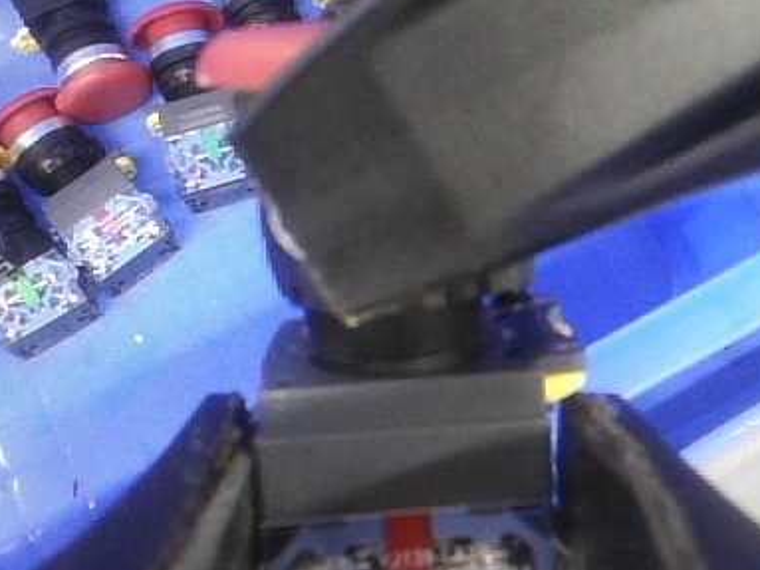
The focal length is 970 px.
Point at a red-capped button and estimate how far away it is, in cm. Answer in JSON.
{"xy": [104, 90], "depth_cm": 37.8}
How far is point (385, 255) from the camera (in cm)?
8.7
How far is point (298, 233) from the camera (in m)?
0.09
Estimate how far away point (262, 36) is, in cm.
10.3
